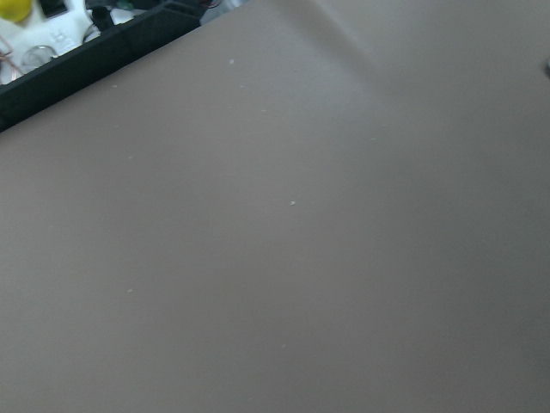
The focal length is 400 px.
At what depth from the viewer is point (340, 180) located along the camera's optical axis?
0.490 meters

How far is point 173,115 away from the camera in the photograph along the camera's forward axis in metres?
0.513

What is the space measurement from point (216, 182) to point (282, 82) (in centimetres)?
16.5

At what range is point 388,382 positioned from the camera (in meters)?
0.420

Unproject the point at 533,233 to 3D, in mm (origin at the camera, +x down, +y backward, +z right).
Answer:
(30, -472, 306)

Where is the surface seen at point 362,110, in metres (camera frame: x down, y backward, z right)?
(-0.127, -0.519, 0.113)

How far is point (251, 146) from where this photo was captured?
1.645 feet

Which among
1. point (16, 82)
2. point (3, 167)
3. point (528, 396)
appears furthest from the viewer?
point (3, 167)

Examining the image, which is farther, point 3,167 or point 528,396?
point 3,167

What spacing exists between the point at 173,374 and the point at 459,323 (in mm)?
314

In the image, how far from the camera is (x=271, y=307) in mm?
441

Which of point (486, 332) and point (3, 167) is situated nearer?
point (486, 332)

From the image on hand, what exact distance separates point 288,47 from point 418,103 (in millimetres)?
190

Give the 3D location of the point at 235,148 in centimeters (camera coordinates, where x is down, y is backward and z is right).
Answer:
(-7.5, -50.0, -5.0)

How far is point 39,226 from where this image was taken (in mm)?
464

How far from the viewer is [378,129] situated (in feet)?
1.676

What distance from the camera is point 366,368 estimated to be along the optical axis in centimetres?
42.4

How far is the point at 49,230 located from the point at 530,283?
1.828 ft

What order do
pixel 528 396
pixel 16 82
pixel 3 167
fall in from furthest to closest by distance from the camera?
1. pixel 3 167
2. pixel 16 82
3. pixel 528 396

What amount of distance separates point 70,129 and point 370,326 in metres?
0.434

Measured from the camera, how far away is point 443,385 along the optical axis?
42.0 centimetres

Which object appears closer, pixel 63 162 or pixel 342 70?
pixel 63 162

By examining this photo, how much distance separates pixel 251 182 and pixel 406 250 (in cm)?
20.0
